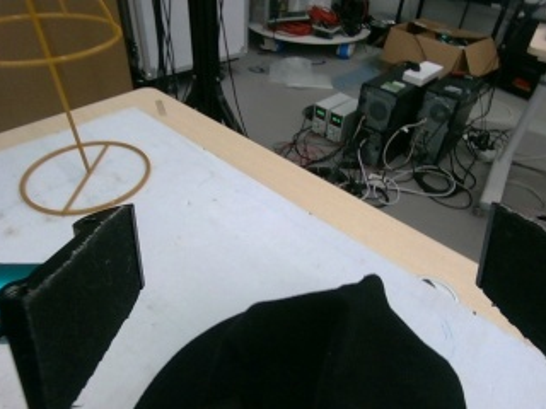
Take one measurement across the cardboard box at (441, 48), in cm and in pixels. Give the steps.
True size ≈ 72.0 cm
Edge pixels: (387, 36), (499, 62)
Size in pixels = √((499 − 387)² + (62 − 36)²) = 115 px
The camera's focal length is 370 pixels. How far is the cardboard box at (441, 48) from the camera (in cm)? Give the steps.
Distance = focal length × true size / size in pixels = 370 × 72.0 / 115 = 231.7 cm
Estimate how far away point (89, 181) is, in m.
0.481
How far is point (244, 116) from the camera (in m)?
2.043
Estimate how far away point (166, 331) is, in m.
0.326
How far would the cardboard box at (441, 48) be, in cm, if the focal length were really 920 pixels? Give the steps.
Distance = focal length × true size / size in pixels = 920 × 72.0 / 115 = 576.0 cm
